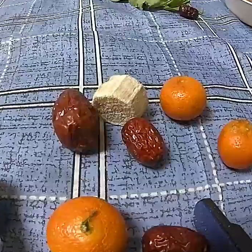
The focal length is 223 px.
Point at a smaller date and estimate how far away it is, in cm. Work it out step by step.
Position in the image: (143, 141)
Edge pixels: (127, 122), (161, 162)
Size in the image = √((161 - 127)² + (162 - 122)²) = 52 px
Real size ≈ 3.0 cm
Depth = focal length × real size / size in the image = 223 × 3.0 / 52 = 12.9 cm
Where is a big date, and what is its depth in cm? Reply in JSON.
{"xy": [75, 120], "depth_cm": 12.0}
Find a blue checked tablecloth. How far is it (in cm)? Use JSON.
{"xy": [15, 94], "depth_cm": 16.6}
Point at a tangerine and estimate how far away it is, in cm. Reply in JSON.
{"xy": [86, 234], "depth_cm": 8.0}
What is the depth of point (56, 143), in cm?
13.8
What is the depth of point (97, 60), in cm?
18.7
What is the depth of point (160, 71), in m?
0.181
